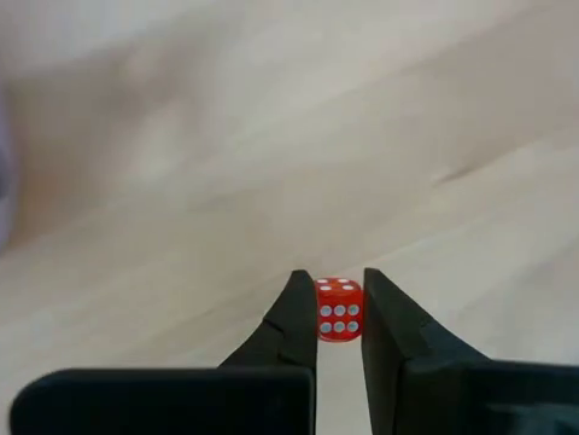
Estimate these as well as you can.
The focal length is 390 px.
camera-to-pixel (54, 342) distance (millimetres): 132
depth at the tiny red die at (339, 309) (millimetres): 91
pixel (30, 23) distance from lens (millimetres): 125
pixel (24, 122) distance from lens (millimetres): 126
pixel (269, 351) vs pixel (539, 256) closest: pixel (269, 351)
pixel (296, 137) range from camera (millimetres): 146
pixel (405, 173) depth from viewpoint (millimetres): 156
